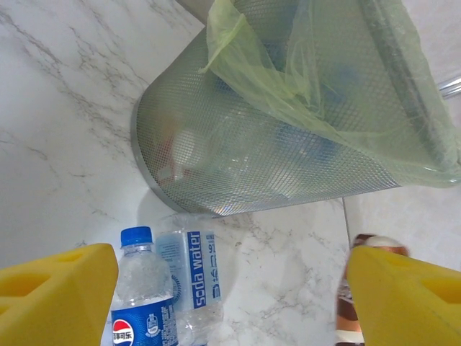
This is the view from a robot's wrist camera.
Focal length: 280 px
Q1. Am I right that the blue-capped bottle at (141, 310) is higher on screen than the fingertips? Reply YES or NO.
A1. NO

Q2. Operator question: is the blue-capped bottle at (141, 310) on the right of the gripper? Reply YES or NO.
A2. NO

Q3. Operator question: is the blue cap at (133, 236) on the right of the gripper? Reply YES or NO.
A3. NO

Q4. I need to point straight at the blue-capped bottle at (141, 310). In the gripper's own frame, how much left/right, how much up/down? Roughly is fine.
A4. left: 3 inches; down: 6 inches

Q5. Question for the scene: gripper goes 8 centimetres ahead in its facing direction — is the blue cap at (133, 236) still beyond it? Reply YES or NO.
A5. YES

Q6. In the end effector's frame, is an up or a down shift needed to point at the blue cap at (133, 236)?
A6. down

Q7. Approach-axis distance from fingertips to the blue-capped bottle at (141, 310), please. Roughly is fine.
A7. 3 inches

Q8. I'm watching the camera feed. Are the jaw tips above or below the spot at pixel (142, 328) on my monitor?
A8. above

